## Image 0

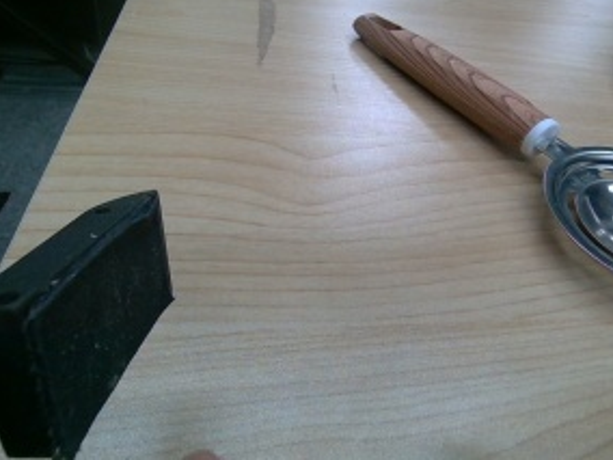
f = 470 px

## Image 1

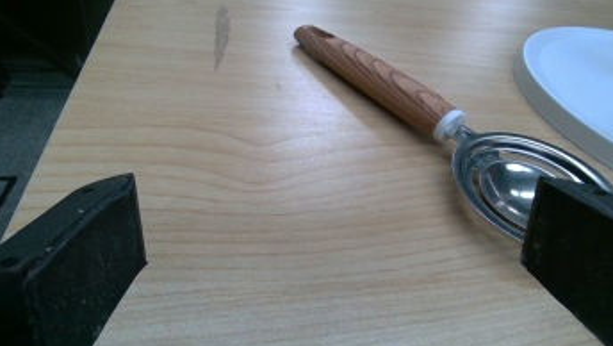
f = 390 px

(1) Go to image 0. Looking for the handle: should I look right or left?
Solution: right
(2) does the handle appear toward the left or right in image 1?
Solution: right
